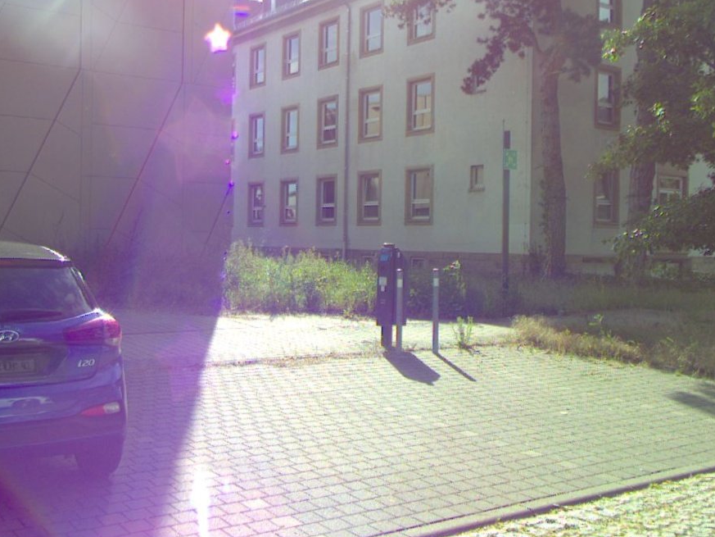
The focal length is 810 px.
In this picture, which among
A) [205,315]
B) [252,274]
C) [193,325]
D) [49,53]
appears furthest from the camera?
[49,53]

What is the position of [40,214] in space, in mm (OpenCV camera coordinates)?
(-7290, -1181, 17672)

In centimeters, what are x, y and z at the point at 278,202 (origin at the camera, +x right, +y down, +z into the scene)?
(-393, -310, 3979)

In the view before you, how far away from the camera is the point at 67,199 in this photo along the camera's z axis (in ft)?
59.3

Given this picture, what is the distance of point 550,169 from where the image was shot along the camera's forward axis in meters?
24.6

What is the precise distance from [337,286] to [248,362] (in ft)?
21.4

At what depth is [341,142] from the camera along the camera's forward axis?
35.7 meters

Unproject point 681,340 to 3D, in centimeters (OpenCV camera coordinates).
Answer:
(407, 87, 1122)

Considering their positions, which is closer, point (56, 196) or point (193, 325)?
point (193, 325)

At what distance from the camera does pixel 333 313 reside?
14.2m

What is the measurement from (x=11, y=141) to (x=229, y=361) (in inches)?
427

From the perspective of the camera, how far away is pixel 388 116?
33625mm

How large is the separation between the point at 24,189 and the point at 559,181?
19100mm

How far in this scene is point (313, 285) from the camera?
15646 millimetres

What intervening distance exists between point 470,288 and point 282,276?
3679mm

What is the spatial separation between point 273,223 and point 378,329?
94.9ft

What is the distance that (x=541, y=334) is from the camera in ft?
40.8

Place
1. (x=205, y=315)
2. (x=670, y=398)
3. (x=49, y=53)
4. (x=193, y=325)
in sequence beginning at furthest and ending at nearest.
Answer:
(x=49, y=53) > (x=205, y=315) > (x=193, y=325) > (x=670, y=398)

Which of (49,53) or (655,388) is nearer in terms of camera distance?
(655,388)

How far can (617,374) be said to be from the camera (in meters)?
9.95

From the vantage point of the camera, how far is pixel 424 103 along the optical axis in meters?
32.2

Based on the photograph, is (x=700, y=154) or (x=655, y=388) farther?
(x=700, y=154)

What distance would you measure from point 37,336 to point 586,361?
7.73m
